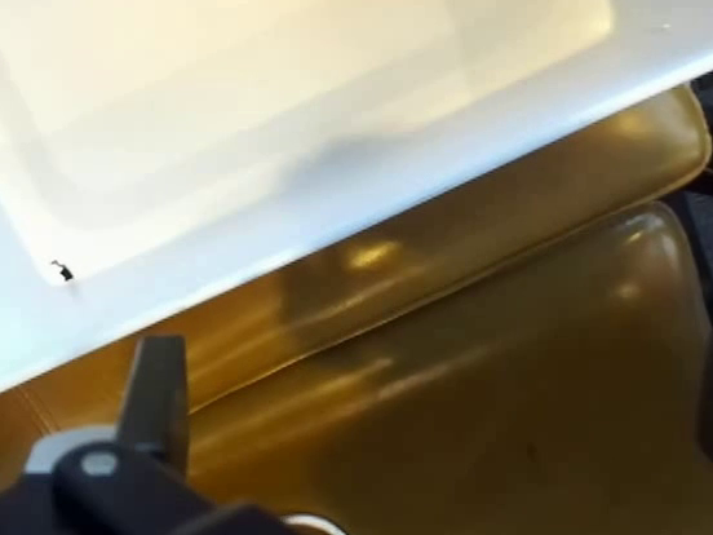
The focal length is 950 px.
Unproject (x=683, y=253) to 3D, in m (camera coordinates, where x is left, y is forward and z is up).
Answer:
(-0.188, 0.566, 0.008)

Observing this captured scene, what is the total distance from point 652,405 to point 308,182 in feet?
0.809

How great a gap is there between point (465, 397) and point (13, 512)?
474 millimetres

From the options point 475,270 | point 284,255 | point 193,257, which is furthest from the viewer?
point 475,270

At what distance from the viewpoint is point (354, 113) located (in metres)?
0.533

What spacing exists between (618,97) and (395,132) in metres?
0.171

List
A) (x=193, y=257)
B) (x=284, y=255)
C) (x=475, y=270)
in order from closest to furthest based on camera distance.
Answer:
1. (x=284, y=255)
2. (x=193, y=257)
3. (x=475, y=270)

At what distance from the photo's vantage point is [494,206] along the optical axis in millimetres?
541

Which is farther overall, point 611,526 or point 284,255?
point 611,526

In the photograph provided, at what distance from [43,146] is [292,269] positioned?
6.24 inches

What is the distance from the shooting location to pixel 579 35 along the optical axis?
531mm

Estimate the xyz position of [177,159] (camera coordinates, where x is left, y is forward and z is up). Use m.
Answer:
(0.102, 0.532, 0.061)

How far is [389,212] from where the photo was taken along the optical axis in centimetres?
39.6

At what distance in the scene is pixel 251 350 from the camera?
552 mm

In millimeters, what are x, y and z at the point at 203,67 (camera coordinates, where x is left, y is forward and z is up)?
(86, 525, 112)

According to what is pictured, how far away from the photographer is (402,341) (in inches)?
22.06

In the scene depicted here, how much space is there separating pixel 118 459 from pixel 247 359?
443 mm

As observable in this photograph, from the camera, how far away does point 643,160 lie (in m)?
0.543

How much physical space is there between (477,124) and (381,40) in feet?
0.237

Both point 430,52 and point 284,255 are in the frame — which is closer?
point 284,255

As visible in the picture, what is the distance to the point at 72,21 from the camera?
0.517 metres

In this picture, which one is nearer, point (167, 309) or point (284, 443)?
point (167, 309)

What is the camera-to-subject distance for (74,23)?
517mm
